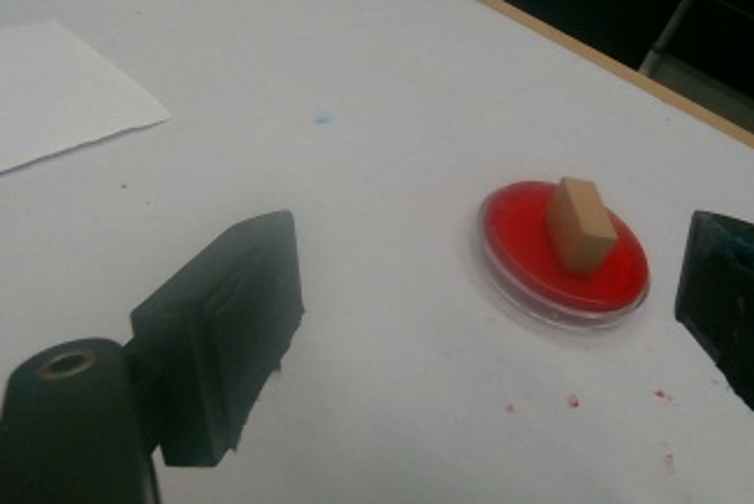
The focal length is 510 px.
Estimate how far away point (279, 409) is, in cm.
14.7
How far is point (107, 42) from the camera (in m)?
0.255
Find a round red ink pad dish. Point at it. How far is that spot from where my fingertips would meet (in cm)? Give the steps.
Where the fingertips would meet: pixel (489, 254), depth ≈ 11.2 cm
Round red ink pad dish: pixel (574, 300), depth ≈ 19.4 cm
Ahead = object depth − fingertip depth = 19.4 − 11.2 = 8.2 cm
Right of the fingertips ≈ 3.9 cm
Down from the fingertips ≈ 2.3 cm
Distance = √(ahead² + right² + down²) = √(8.2² + 3.9² + 2.3²) = 9.4 cm
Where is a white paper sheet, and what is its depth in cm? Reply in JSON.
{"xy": [49, 98], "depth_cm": 21.3}
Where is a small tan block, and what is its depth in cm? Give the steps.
Position in the image: (578, 219)
Edge pixels: (560, 187), (599, 266)
Apparent size = √((599 − 560)² + (266 − 187)²) = 88 px
Physical size ≈ 3.6 cm
Distance = focal length × physical size / apparent size = 510 × 3.6 / 88 = 20.9 cm
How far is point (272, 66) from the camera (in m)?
0.285
